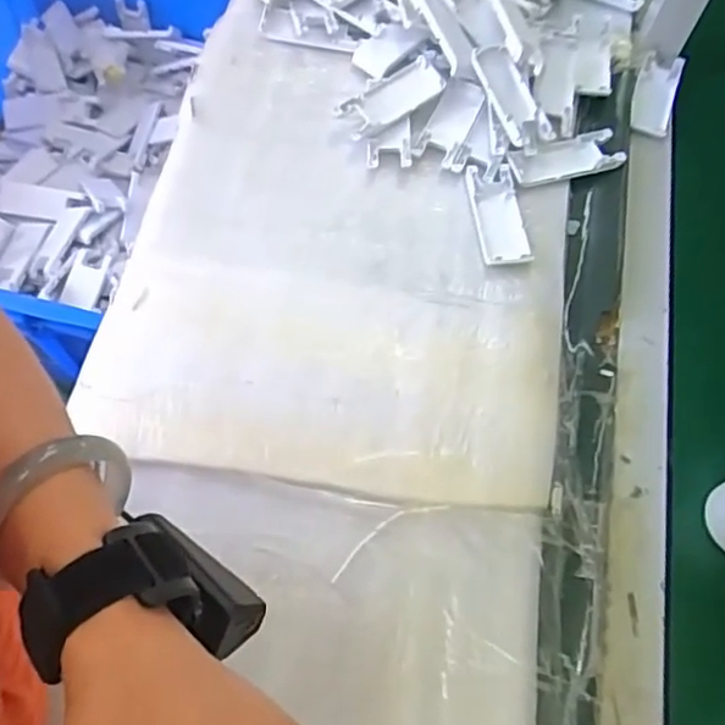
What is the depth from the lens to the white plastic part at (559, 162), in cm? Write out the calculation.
Edges: (514, 178), (624, 152)
True span across the view ~ 10.4 cm
Span in the image = sqrt((624 - 514)**2 + (178 - 152)**2) = 113 px
Focal length ~ 690 px
Depth = focal length * true span / span in the image = 690 * 10.4 / 113 = 63.5 cm
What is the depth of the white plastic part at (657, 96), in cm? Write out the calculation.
Edges: (678, 56), (658, 138)
True span across the view ~ 8.3 cm
Span in the image = sqrt((678 - 658)**2 + (138 - 56)**2) = 84 px
Depth = focal length * true span / span in the image = 690 * 8.3 / 84 = 68.2 cm
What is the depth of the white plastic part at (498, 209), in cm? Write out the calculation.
Edges: (474, 165), (500, 265)
True span across the view ~ 9.1 cm
Span in the image = sqrt((500 - 474)**2 + (265 - 165)**2) = 103 px
Depth = focal length * true span / span in the image = 690 * 9.1 / 103 = 61.0 cm
